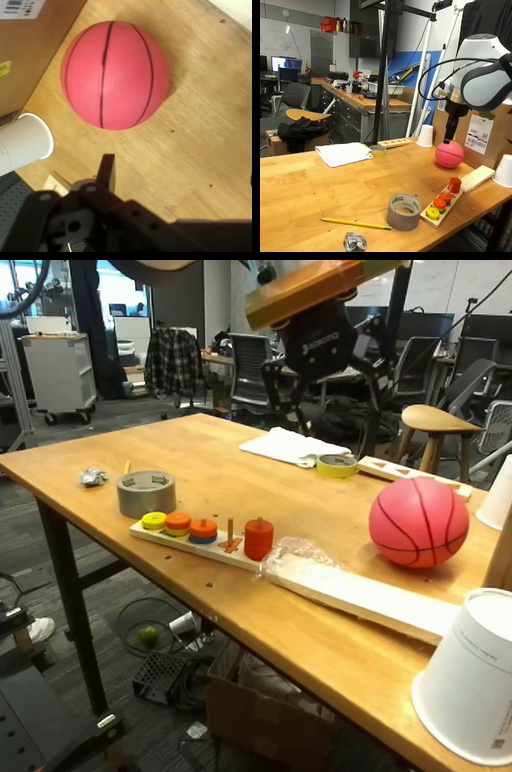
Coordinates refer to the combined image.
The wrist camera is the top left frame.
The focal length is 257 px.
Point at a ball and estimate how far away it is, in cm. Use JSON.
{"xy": [116, 77], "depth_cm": 23.4}
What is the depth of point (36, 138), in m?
0.427
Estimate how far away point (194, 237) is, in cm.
8.7
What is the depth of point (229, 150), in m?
0.325
